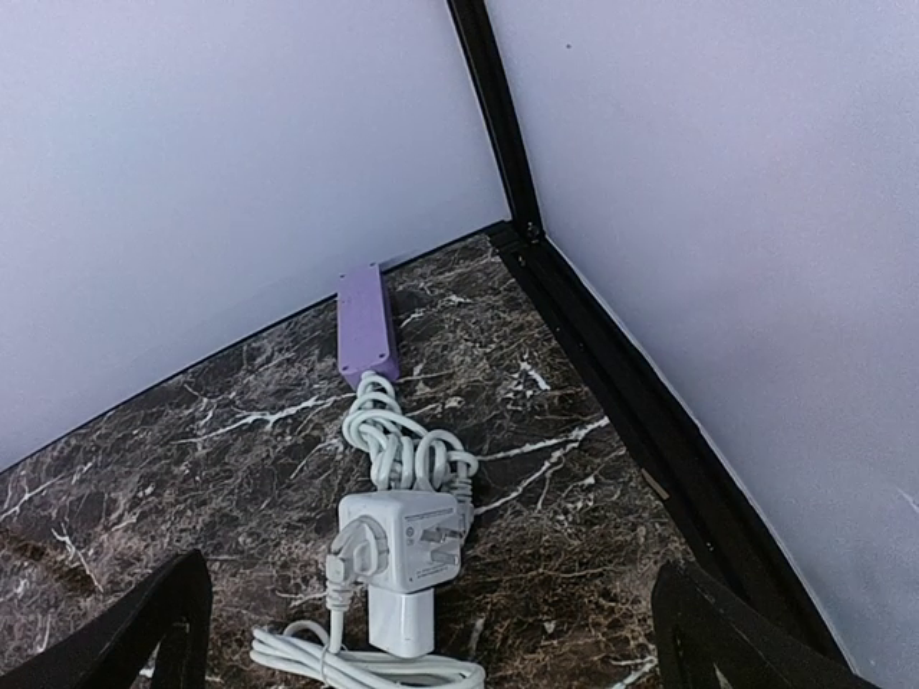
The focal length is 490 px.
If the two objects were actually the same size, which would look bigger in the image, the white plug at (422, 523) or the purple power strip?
the white plug

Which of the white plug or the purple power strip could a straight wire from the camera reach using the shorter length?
the white plug

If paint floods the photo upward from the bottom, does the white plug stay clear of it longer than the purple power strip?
no

